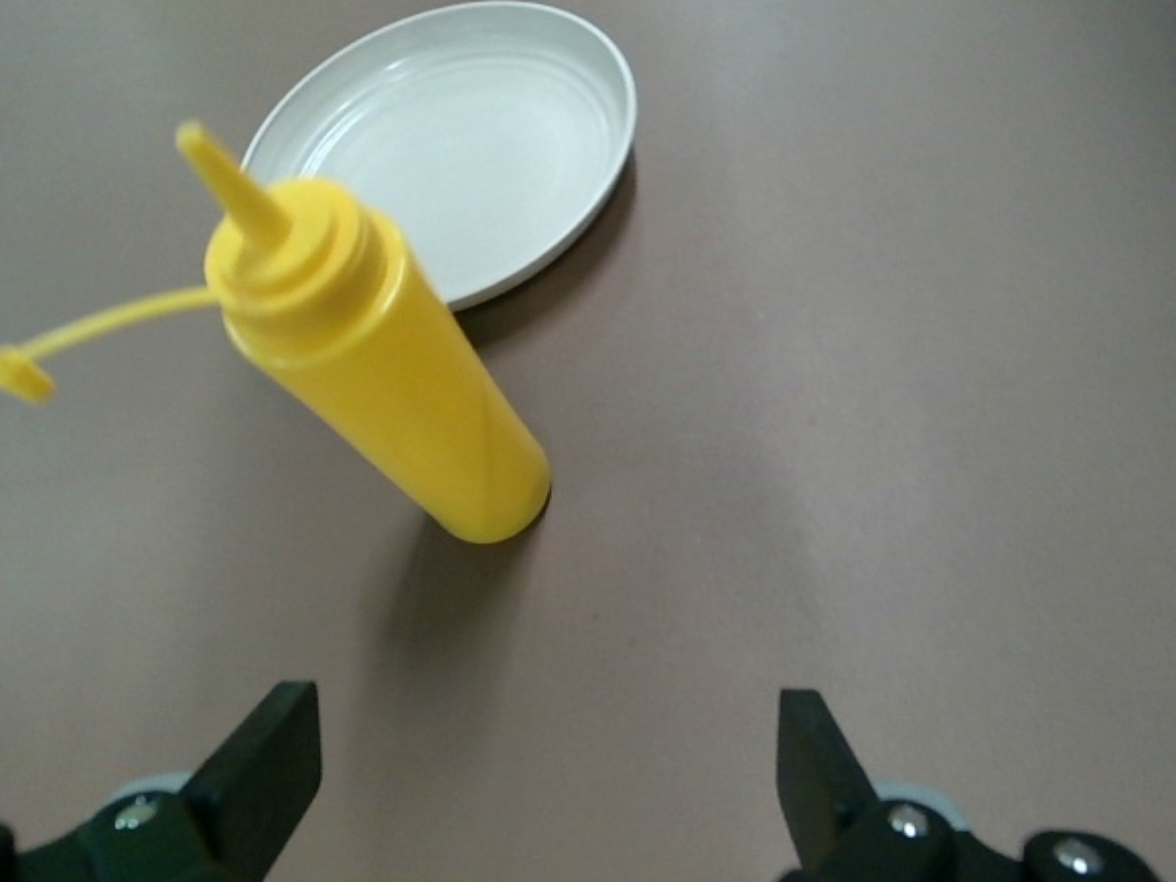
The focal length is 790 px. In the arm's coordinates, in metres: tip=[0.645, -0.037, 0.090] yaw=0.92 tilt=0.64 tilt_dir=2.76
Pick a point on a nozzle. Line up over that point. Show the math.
Nozzle: at (262, 222)
Spot straight below the gripper: (633, 749)
Gap right in the image ≈ -0.048 m
Gap up in the image ≈ 0.088 m
Image right, in the arm's axes = (cos(yaw), sin(yaw)) = (cos(0.92), sin(0.92)) = (0.606, 0.796)
Image up, in the arm's axes = (-sin(yaw), cos(yaw)) = (-0.796, 0.606)
Move = gap right × image right + gap up × image up = -0.048 × (0.606, 0.796) + 0.088 × (-0.796, 0.606) = (-0.099, 0.015) m
Goal = tip + move = (0.645, -0.037) + (-0.099, 0.015) = (0.546, -0.022) m
Length of the move = √((-0.099)² + 0.015²) = 0.100 m
Lined up before moving (within 0.02 m)? 0.100 ≥ 0.02, so no
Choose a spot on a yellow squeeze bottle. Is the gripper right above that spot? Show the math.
Yellow squeeze bottle: at (325, 295)
Spot straight below the gripper: (633, 749)
Gap right in the image ≈ -0.040 m
Gap up in the image ≈ 0.079 m
Image right, in the arm's axes = (cos(yaw), sin(yaw)) = (cos(0.92), sin(0.92)) = (0.606, 0.796)
Image up, in the arm's axes = (-sin(yaw), cos(yaw)) = (-0.796, 0.606)
Move = gap right × image right + gap up × image up = -0.040 × (0.606, 0.796) + 0.079 × (-0.796, 0.606) = (-0.087, 0.016) m
Goal = tip + move = (0.645, -0.037) + (-0.087, 0.016) = (0.558, -0.021) m
Length of the move = √((-0.087)² + 0.016²) = 0.088 m
Lined up (within 0.02 m)? 0.088 ≥ 0.02, so no
